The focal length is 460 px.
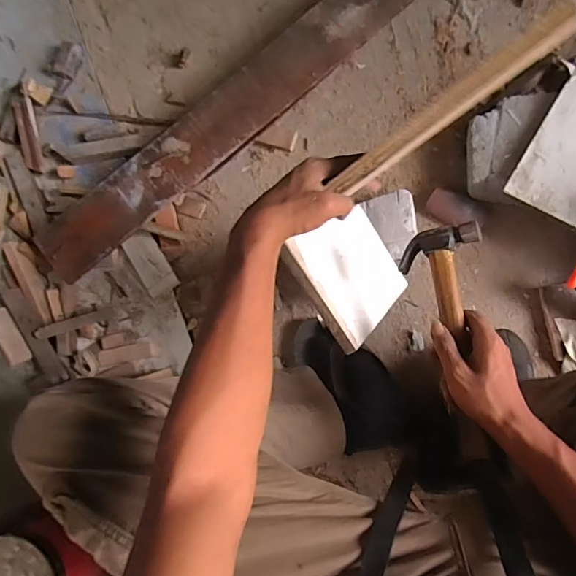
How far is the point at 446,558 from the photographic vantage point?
37.7 centimetres

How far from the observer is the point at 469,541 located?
1.241ft

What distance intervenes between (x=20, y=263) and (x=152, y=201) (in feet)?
0.89

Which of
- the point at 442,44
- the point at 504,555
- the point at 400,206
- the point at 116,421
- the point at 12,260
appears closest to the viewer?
the point at 504,555

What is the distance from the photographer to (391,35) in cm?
85.3

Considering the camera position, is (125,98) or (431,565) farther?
(125,98)

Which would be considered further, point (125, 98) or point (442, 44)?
point (125, 98)

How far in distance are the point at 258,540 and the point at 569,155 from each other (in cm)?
66.8

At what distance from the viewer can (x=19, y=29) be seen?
3.484 ft

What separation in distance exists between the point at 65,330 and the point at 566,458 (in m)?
0.83

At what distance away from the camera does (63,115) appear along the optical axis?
98.4 cm

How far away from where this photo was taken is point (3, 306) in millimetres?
873

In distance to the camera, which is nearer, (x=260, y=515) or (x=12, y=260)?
(x=260, y=515)

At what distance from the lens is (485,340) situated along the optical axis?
42.9 cm

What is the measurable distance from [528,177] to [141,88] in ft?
2.46

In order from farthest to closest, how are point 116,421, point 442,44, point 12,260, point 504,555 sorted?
point 12,260
point 442,44
point 116,421
point 504,555

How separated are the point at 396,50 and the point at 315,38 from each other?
0.489ft

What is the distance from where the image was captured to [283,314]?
2.632 ft

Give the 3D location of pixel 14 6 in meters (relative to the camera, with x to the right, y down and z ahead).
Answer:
(-0.546, -0.574, 1.084)

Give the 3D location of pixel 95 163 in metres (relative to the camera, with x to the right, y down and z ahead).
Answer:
(-0.355, -0.233, 0.959)

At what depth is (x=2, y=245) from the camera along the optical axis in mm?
917

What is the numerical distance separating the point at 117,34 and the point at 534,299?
954 mm

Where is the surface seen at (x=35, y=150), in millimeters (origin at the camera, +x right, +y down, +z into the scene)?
(-466, -255, 974)
